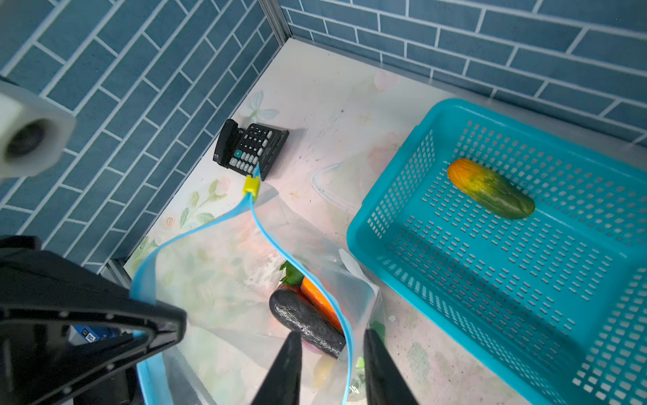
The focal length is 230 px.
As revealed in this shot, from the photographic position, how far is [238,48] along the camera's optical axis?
0.589 meters

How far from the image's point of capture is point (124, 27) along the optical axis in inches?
16.31

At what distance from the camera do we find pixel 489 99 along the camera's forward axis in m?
0.444

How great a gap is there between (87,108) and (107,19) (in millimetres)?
151

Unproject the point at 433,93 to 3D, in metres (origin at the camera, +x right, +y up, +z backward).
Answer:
(0.211, 0.224, -0.462)

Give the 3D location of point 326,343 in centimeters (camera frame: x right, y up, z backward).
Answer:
(-0.4, -16.2, -30.1)

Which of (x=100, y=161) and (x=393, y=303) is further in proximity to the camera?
(x=100, y=161)

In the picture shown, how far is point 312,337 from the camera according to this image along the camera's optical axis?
0.308 m

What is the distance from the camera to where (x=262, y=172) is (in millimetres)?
494

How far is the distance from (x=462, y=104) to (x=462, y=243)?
0.199 m

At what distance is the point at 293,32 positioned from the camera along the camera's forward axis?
646 mm

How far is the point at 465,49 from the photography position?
40.1 cm

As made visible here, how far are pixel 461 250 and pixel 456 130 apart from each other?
0.590 ft

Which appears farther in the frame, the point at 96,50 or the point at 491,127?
the point at 96,50

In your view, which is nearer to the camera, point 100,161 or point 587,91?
point 587,91

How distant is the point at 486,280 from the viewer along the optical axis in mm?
351

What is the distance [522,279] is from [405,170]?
8.94 inches

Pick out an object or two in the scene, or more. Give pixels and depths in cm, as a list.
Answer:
- black calculator [250, 149]: 52.8 cm
- dark eggplant [304, 322]: 31.3 cm
